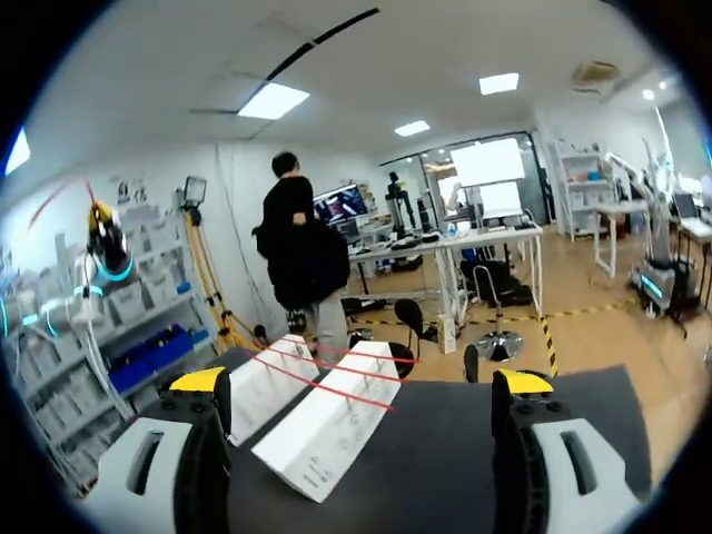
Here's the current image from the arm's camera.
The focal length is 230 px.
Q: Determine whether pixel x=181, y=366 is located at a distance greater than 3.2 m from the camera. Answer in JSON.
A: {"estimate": false}
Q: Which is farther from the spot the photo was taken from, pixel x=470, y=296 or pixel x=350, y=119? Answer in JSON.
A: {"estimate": "pixel x=350, y=119"}
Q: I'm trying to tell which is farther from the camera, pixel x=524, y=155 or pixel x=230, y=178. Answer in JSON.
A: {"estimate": "pixel x=524, y=155"}
